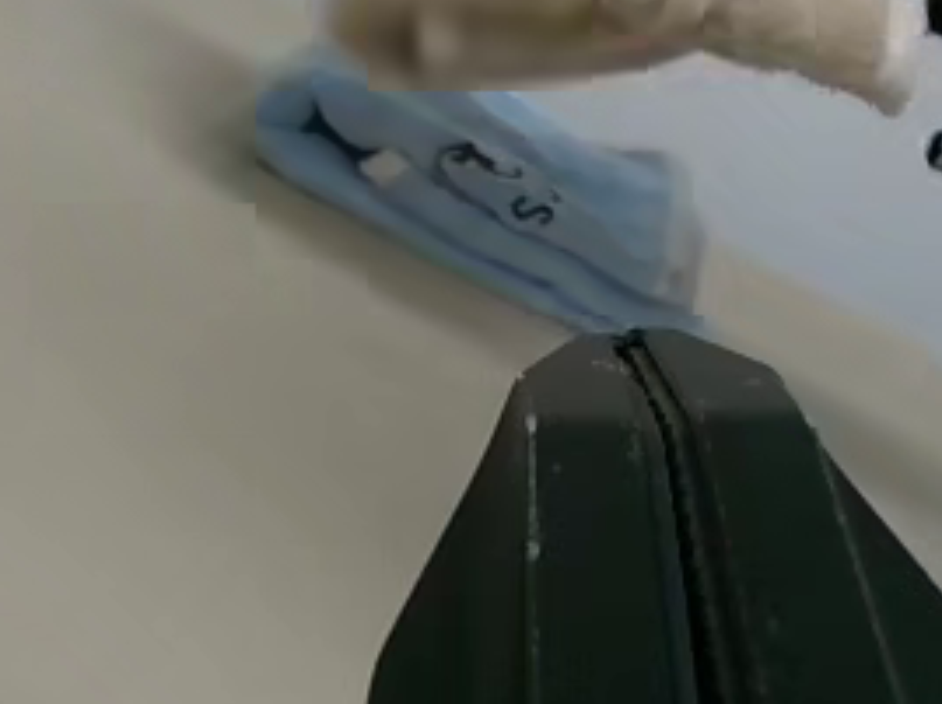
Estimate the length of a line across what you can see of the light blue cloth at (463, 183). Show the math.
True size ≈ 15.1 cm
Opposite edges: (258, 109), (699, 270)
Size in the image = √((699 − 258)² + (270 − 109)²) = 469 px
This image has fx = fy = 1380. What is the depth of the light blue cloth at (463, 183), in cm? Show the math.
Distance from the camera = focal length × true size ÷ size in the image = 1380 × 15.1 ÷ 469 = 44.4 cm
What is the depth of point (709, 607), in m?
0.065
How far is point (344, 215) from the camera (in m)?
0.433
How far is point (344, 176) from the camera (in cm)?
43.3
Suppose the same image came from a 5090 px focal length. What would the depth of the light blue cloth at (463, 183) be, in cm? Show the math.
Distance from the camera = focal length × true size ÷ size in the image = 5090 × 15.1 ÷ 469 = 163.9 cm
